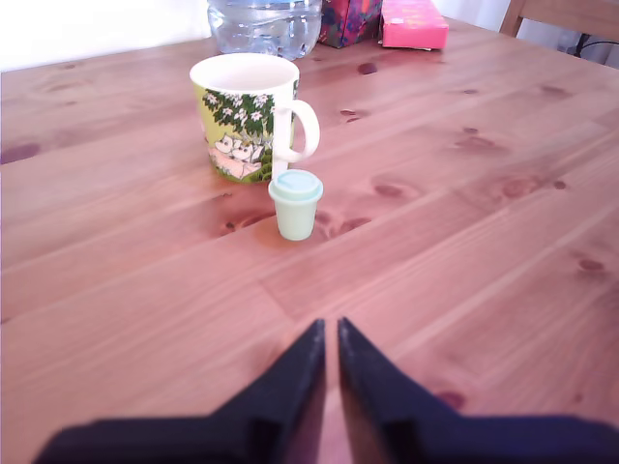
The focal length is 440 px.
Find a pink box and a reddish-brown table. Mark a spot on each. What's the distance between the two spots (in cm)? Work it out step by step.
Pink box: pixel (415, 23), depth ~ 62.3 cm
Reddish-brown table: pixel (484, 222), depth ~ 33.3 cm
Offset in the image plane ~ 29.2 cm
Depth offset = 62.3 - 33.3 = 29.0 cm
Straight-line distance = sqrt(offset in the image plane**2 + depth offset**2) = sqrt(29.2**2 + 29.0**2) = 41.2 cm
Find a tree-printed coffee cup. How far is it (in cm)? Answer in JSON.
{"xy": [243, 116], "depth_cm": 32.1}
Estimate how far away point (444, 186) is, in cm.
37.0
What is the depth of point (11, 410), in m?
0.209
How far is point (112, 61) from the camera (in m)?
0.565
